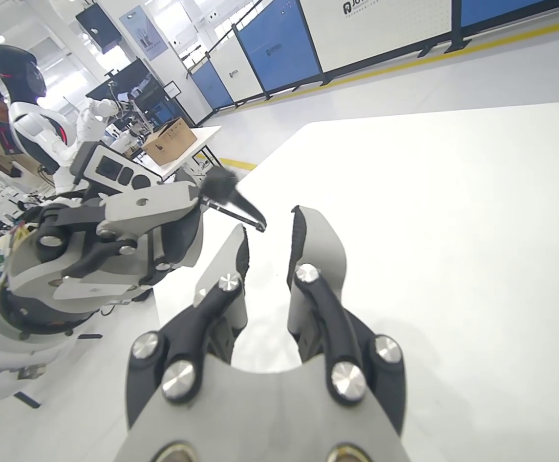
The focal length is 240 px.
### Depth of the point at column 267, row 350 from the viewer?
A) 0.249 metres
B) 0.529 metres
A) 0.249 metres

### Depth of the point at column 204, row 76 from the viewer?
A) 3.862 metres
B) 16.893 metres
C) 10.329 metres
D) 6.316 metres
A) 3.862 metres

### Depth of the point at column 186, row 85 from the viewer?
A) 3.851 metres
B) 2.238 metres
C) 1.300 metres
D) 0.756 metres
A) 3.851 metres

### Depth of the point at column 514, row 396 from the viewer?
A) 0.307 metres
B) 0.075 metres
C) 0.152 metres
C) 0.152 metres

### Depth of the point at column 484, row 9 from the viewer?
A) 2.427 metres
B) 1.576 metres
B) 1.576 metres

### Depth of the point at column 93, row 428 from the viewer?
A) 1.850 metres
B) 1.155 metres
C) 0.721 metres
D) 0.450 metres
B) 1.155 metres

